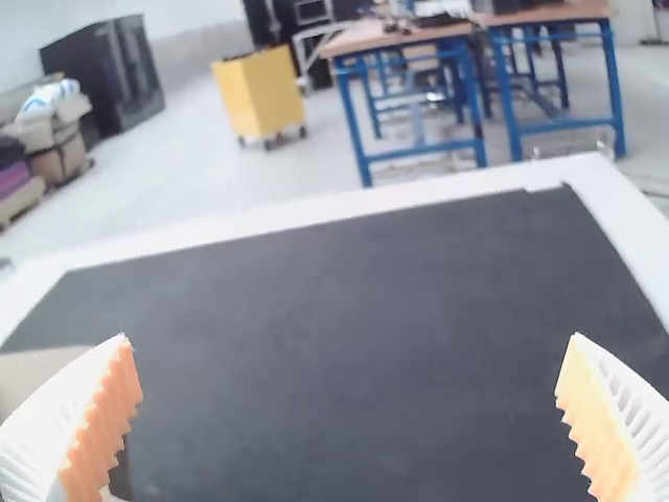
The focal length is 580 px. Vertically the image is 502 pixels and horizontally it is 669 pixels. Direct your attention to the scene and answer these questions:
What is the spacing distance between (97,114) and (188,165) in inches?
109.86

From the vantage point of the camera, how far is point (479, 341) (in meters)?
0.590

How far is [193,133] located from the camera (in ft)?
21.299

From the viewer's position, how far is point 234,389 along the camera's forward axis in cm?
61.1

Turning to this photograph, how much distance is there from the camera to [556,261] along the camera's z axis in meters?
0.695

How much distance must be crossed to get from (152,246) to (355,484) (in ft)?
2.647

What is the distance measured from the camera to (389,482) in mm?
443

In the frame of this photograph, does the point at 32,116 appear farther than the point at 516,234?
Yes

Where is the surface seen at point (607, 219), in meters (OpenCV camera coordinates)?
(0.392, -0.066, 0.768)

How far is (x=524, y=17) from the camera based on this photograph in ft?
9.304

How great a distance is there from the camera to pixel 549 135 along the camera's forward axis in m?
3.465

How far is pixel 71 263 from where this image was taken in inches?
45.83

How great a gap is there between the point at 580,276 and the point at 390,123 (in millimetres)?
4171

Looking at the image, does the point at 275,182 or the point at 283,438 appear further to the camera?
the point at 275,182

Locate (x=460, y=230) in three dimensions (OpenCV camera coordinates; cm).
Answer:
(17.5, -4.9, 84.1)

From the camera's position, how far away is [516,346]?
564mm

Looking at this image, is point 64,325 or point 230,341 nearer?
point 230,341

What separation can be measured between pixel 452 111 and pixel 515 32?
1348 millimetres

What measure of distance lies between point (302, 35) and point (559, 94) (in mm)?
3334

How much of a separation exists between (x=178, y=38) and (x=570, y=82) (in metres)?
5.227

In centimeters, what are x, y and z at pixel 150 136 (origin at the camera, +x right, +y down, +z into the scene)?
(-251.4, -166.2, 701.1)

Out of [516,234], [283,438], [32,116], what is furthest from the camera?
[32,116]

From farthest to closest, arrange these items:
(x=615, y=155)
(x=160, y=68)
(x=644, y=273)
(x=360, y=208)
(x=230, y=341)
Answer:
(x=160, y=68)
(x=615, y=155)
(x=360, y=208)
(x=230, y=341)
(x=644, y=273)
